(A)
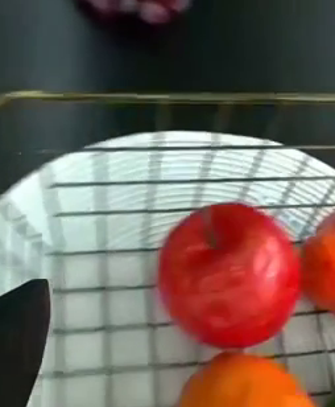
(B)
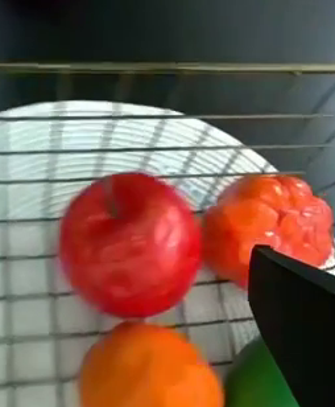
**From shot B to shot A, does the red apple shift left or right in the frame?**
right

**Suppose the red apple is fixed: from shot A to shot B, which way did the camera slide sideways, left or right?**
right

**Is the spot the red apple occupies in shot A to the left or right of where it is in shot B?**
right

